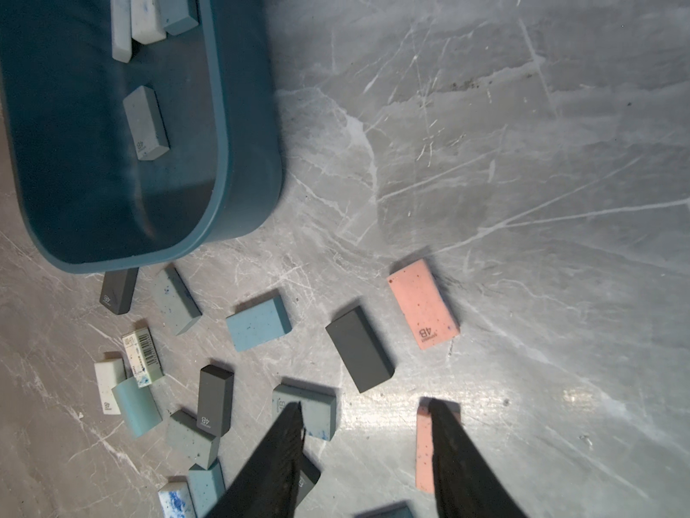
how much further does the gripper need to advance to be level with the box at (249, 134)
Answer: about 9.8 centimetres
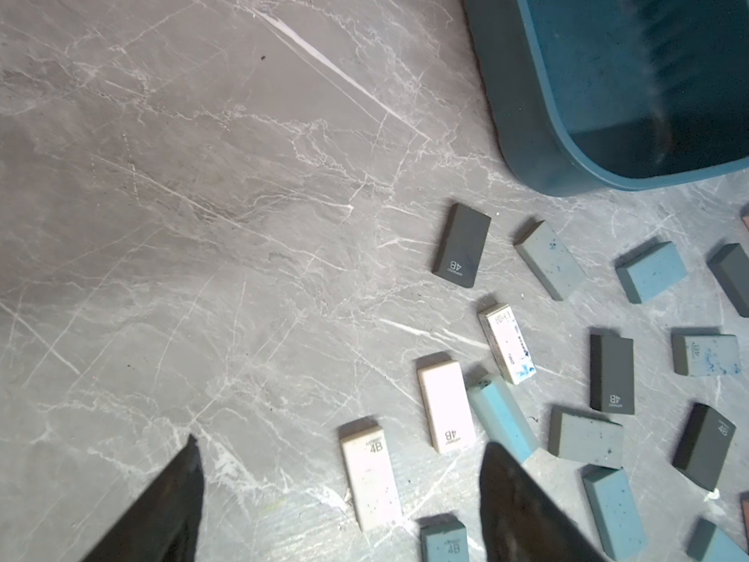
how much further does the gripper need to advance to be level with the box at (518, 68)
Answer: about 17.6 centimetres
